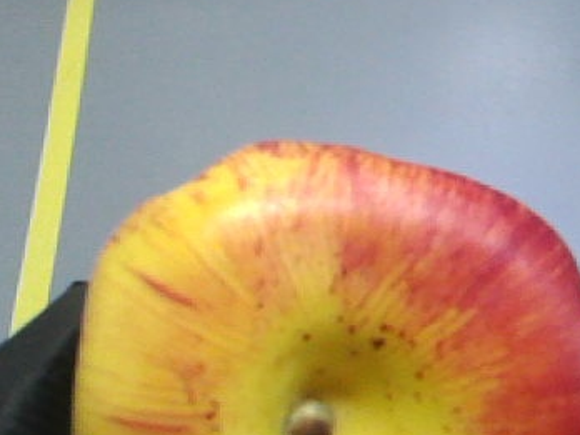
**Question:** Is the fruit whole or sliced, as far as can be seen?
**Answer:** Whole, not sliced

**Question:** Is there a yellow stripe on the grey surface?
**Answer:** Yes, a yellow stripe runs along the left side of the grey surface.

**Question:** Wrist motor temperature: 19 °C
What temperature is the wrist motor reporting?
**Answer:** The wrist motor is reporting 19 °C.

**Question:** i need the depth for the apple @ [342, 367]
**Answer:** It's roughly 10.1 centimetres from the lens.

**Question:** Depth of point [25, 165] from the viewer?
**Answer:** I'd estimate 150.0 centimetres.

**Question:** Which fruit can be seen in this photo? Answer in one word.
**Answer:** Apple

